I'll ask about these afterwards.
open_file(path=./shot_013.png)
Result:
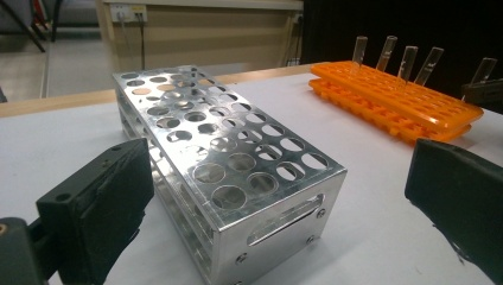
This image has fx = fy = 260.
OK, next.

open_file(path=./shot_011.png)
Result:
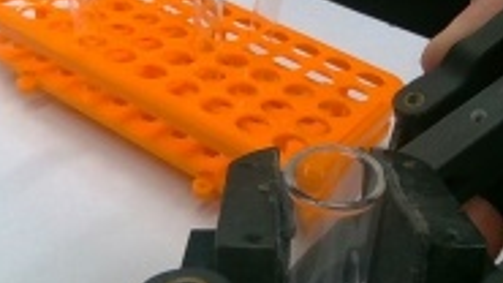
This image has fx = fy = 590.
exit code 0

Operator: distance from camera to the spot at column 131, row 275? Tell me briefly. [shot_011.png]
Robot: Roughly 27.0cm.
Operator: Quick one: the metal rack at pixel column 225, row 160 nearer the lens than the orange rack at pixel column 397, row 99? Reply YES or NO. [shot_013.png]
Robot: YES
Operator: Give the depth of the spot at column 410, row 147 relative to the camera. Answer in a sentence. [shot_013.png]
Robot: It's about 35.6cm away.
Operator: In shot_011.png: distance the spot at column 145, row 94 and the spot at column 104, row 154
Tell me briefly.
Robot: Roughly 5.2cm.
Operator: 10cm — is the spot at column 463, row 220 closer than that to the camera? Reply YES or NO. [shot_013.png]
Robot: YES
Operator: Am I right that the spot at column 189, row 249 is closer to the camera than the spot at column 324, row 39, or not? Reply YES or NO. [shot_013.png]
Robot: YES
